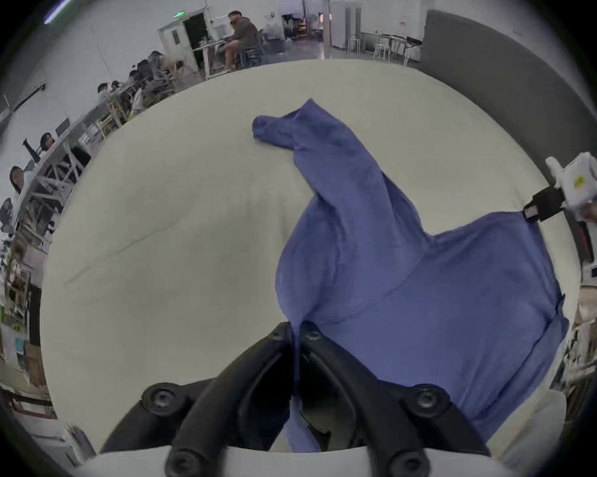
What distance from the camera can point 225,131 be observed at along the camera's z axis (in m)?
0.30

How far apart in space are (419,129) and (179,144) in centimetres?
50.1

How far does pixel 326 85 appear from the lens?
40.2 cm

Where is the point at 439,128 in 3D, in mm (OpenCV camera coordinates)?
(320, -249, 291)

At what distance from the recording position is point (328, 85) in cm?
39.9

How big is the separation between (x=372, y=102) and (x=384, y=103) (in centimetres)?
3.2

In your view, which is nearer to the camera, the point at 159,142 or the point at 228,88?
the point at 159,142

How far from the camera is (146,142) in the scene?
359 mm

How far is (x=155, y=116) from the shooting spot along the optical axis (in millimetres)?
472

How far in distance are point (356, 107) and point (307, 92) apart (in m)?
0.14

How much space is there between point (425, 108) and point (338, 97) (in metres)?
0.25

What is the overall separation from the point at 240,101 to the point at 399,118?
0.39 meters

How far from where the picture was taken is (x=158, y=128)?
391 millimetres

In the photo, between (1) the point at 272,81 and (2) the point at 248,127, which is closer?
(2) the point at 248,127

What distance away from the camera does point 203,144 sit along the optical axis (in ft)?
0.95

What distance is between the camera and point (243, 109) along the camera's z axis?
35.0 cm

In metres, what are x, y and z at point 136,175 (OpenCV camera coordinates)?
(-0.344, -0.137, 0.281)

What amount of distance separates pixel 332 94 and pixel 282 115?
0.565ft

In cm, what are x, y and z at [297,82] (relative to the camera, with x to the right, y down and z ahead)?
(-0.1, -47.0, 42.8)

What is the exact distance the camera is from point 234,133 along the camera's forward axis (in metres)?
0.30
